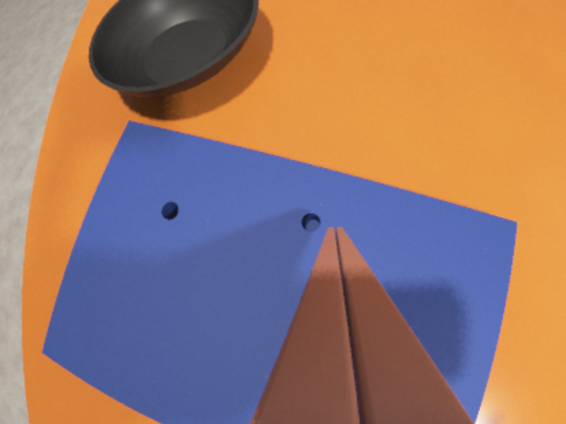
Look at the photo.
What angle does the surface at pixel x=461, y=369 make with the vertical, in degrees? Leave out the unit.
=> 90
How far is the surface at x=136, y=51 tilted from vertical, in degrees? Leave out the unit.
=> 53
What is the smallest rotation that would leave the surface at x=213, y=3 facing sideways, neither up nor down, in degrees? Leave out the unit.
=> 45
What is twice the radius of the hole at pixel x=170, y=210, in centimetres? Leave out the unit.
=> 0.9
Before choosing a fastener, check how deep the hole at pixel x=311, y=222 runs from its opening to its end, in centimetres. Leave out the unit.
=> 1.0
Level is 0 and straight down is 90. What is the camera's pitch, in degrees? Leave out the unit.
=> 72
